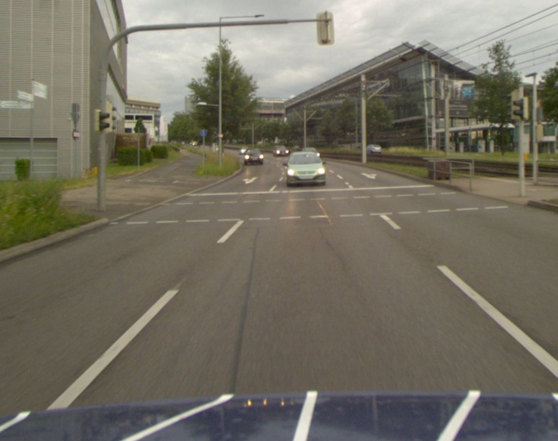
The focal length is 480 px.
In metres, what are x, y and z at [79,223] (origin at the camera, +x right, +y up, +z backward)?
(-4.25, -0.01, -10.82)

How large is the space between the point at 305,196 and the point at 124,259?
31.9ft

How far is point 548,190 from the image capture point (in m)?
15.4

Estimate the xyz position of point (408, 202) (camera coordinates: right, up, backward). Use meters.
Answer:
(3.81, 0.55, -13.82)

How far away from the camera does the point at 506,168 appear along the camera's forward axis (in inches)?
1050

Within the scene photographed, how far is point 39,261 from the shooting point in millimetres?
8461

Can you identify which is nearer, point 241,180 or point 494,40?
point 241,180

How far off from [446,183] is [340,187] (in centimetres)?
426

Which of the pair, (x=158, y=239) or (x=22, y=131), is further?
(x=22, y=131)

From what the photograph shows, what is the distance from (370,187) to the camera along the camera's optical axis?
1969 centimetres

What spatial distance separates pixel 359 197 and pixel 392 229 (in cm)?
635

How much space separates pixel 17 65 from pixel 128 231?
1082 inches

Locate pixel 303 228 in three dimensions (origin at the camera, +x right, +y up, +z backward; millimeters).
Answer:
(572, -119, -10539)

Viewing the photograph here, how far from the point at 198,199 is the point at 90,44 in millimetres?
21760

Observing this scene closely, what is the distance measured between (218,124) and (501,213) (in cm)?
3131

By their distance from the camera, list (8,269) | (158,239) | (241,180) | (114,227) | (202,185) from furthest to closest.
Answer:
(241,180), (202,185), (114,227), (158,239), (8,269)

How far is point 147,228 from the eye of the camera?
11.6 m

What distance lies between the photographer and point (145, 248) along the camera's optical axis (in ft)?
29.9

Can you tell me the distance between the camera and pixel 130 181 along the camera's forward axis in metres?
24.7

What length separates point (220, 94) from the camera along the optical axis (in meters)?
37.4

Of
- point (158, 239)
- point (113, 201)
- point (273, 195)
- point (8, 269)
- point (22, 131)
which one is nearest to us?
point (8, 269)

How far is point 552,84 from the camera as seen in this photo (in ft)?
142

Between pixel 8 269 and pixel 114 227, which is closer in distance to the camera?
pixel 8 269
